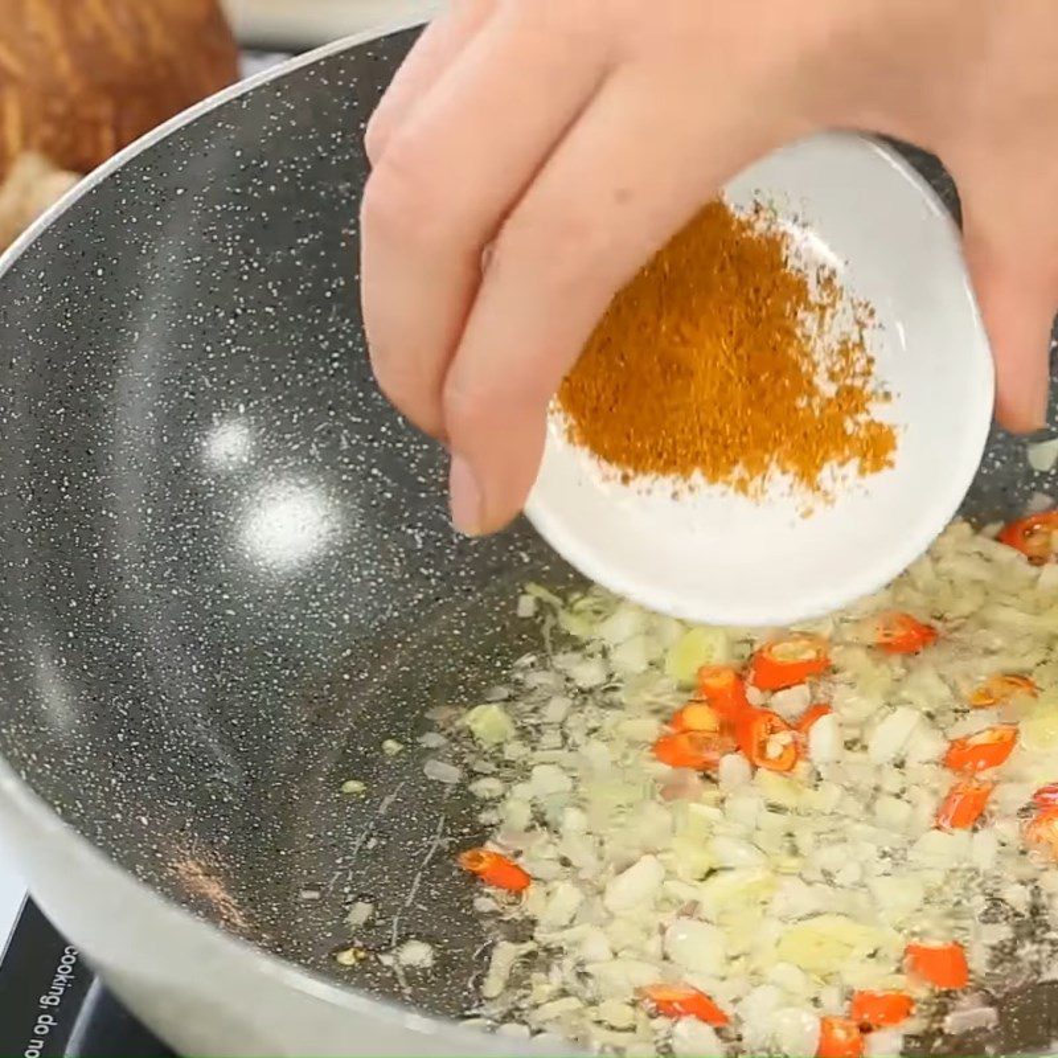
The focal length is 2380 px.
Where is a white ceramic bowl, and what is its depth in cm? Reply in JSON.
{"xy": [864, 515], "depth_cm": 42.6}
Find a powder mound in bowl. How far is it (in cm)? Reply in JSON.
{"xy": [730, 368], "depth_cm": 41.0}
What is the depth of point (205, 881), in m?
0.401
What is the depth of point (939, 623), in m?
0.455
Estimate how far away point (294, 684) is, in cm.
45.3
